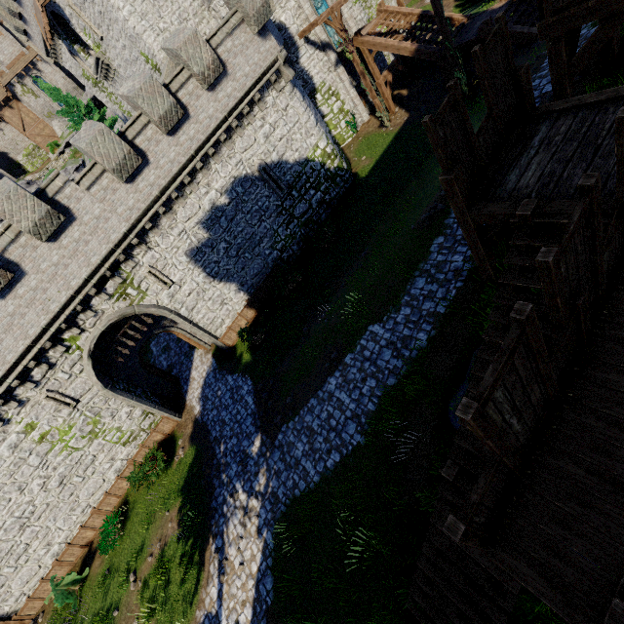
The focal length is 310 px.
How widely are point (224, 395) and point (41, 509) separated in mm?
10397

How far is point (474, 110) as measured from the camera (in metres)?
16.6

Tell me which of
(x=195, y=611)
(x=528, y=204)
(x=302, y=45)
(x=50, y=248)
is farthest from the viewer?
(x=302, y=45)

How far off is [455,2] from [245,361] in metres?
35.2

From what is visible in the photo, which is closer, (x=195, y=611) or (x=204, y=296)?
(x=195, y=611)

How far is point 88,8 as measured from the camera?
66.7 feet

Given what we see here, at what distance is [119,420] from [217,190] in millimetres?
13543

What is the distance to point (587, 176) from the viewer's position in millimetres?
3059

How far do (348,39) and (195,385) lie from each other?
23810 millimetres

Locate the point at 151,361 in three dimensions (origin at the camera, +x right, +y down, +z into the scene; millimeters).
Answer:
(-12916, 3965, 25125)

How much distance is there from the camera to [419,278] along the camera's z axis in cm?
1120

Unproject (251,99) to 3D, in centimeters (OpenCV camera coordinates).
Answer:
(-329, -1145, 1684)

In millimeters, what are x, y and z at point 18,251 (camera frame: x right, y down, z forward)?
(-11844, -2455, 12570)

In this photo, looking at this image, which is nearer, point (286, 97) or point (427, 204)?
point (427, 204)

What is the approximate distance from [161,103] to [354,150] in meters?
15.2

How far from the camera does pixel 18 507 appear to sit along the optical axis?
15.1 metres

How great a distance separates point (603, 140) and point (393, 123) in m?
20.3

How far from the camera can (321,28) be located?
2167cm

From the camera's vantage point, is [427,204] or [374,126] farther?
[374,126]

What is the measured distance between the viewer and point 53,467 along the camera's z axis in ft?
51.1

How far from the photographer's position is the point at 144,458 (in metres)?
16.9

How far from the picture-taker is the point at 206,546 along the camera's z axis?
12.5 metres

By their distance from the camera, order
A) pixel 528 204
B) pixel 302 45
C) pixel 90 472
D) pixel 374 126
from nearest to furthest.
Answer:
pixel 528 204, pixel 90 472, pixel 302 45, pixel 374 126
